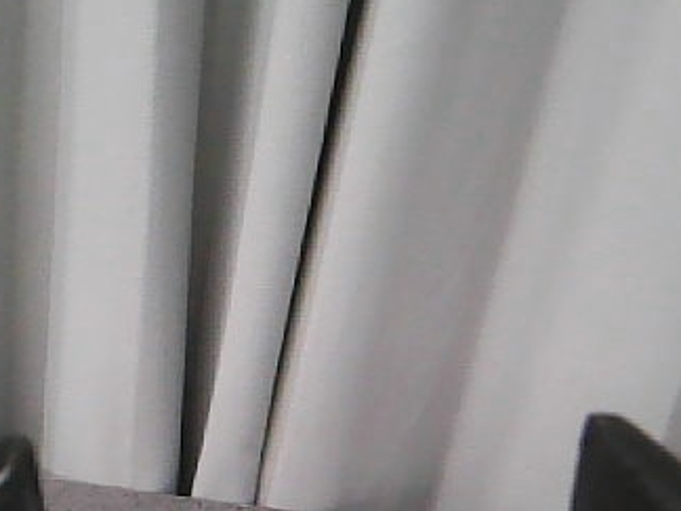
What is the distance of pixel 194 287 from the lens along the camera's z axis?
2.050ft

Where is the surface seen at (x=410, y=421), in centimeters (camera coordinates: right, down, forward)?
(4.5, 10.7, 67.6)

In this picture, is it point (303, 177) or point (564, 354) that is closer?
point (303, 177)

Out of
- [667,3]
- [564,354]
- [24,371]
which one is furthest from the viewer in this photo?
[24,371]

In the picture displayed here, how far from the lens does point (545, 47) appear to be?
0.576 m

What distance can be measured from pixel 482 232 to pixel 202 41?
7.94 inches

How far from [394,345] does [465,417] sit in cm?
9.4

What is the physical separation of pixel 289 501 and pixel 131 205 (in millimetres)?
225

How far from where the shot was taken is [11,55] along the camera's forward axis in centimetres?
58.7

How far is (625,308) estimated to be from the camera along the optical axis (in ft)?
2.001

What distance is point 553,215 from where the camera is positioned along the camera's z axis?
61.6 centimetres

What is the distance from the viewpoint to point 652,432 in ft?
2.063

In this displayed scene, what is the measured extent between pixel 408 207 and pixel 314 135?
2.71 inches

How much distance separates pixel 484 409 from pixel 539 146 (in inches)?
7.24

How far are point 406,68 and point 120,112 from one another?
0.156 metres

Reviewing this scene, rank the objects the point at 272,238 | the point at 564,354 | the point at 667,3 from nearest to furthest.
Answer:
the point at 667,3 < the point at 272,238 < the point at 564,354

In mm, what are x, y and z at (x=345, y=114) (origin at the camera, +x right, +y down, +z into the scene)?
(3, -77, 561)

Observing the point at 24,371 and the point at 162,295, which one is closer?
the point at 162,295

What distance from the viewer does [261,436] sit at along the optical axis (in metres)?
0.653

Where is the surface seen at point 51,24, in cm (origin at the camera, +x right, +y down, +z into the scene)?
(-16.2, -13.0, 57.3)

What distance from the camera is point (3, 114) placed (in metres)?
0.599

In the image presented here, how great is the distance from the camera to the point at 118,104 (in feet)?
1.822

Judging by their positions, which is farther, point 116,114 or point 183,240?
point 183,240
